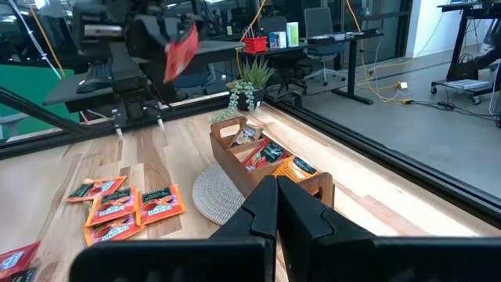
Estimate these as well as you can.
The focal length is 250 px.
What's the camera depth reading for the red sachet at pixel (14, 259)? 305 mm
The red sachet at pixel (14, 259) is to the right of the end effector, true? Return a boolean. false
How far does the wooden tray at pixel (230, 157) lie from the point of view of this shot? 382 mm
